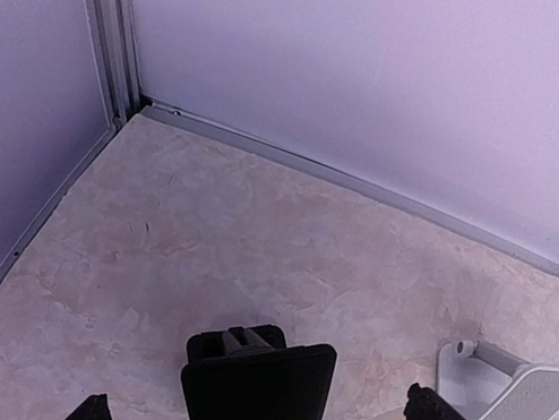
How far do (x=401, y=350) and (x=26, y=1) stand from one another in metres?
0.404

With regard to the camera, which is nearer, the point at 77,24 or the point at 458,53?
the point at 458,53

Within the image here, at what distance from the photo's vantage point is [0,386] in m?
0.224

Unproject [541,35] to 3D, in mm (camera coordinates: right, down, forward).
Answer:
(193, -127, 230)

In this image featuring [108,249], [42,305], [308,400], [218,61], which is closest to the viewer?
[308,400]

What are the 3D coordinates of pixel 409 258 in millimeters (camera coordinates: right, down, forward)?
(115, 43, 342)

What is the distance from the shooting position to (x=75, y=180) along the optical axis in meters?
0.347

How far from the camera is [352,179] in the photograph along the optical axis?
0.404m

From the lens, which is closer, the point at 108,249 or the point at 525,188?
the point at 108,249

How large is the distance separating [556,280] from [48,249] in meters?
0.494

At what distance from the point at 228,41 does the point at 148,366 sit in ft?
0.926

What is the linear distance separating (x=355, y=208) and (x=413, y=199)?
0.078 metres

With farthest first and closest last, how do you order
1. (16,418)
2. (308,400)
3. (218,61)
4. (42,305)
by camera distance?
1. (218,61)
2. (42,305)
3. (16,418)
4. (308,400)

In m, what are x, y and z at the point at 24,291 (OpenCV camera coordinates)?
(-0.204, 0.065, 0.271)

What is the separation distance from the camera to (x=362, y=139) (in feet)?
1.226

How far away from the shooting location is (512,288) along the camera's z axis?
33.9cm

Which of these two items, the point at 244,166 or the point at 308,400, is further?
the point at 244,166

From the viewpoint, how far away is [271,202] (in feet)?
1.169

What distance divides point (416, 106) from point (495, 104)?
68 millimetres

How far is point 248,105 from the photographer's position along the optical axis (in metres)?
0.395

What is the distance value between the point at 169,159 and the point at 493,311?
336 millimetres

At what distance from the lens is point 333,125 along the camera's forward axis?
37.5cm

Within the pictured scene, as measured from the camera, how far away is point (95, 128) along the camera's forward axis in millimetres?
398
